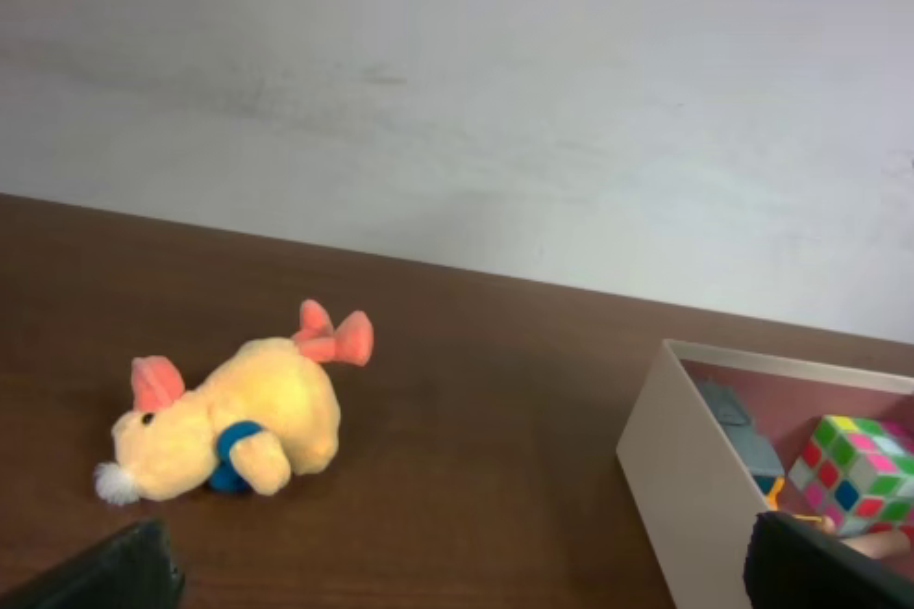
Is the multicoloured puzzle cube at <870, 480> positioned to the left or right of the gripper in this frame?
a) right
b) left
Answer: a)
distance camera the multicoloured puzzle cube at <870, 480>
a) 65 centimetres
b) 20 centimetres
c) 116 centimetres
d) 36 centimetres
Answer: d)
